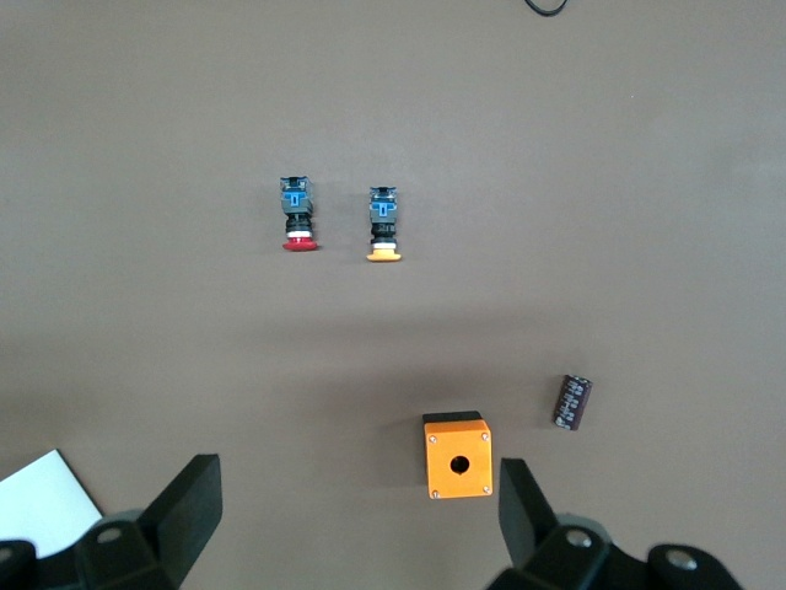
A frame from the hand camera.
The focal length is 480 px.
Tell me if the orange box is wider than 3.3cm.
Yes
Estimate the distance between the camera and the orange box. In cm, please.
53.9
